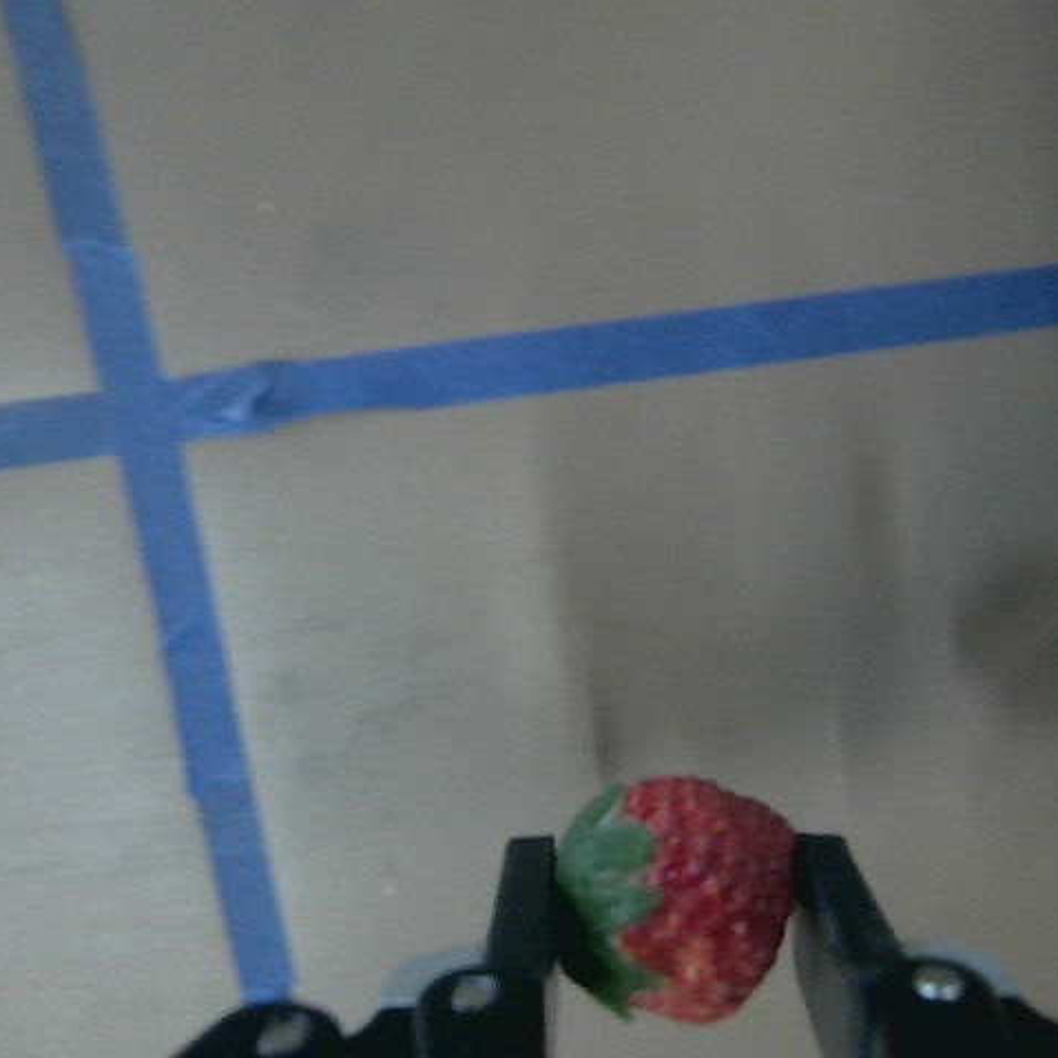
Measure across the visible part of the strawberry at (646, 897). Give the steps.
Actual size ≈ 3.0 cm
Endpoints: (566, 895), (792, 903)
Size in pixels = √((792 − 566)² + (903 − 895)²) = 226 px
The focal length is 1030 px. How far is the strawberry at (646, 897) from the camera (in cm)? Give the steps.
Distance from the camera = focal length × actual size / size in pixels = 1030 × 3.0 / 226 = 13.7 cm
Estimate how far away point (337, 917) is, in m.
0.180
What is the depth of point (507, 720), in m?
0.175
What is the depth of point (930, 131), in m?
0.160
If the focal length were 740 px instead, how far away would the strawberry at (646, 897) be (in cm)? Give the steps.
Distance from the camera = focal length × actual size / size in pixels = 740 × 3.0 / 226 = 9.8 cm
